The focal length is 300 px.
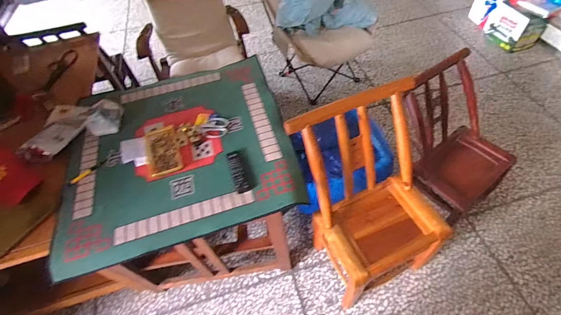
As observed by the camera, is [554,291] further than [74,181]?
Yes

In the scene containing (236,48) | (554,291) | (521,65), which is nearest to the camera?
(554,291)

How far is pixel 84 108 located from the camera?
1.34 m

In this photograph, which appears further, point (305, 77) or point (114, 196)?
point (305, 77)

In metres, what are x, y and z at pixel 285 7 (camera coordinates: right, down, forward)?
(0.029, -0.858, 1.669)

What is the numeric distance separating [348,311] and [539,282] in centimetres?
85.0

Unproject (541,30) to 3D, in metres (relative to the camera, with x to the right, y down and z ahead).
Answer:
(1.826, -0.890, 1.996)

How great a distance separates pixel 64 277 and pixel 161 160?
0.42 metres

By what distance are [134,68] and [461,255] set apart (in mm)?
2379

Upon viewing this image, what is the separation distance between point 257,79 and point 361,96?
17.98 inches

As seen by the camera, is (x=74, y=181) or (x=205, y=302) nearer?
(x=74, y=181)

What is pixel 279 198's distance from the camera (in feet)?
3.04

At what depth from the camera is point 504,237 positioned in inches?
56.17

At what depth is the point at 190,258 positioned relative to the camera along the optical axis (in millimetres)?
1193

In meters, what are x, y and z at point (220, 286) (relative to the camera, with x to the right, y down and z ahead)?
(-0.280, 0.611, 1.438)

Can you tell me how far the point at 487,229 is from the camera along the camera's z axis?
1458 mm

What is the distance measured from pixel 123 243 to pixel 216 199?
28.9cm

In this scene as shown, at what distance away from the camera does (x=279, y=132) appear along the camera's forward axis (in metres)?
1.10

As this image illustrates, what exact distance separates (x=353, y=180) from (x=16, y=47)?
2014mm

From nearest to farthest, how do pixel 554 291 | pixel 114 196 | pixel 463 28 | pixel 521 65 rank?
1. pixel 114 196
2. pixel 554 291
3. pixel 521 65
4. pixel 463 28

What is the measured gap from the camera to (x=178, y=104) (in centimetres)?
120.4

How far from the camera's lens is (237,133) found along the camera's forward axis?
3.629 ft

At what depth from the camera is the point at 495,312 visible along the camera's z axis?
124.8 cm
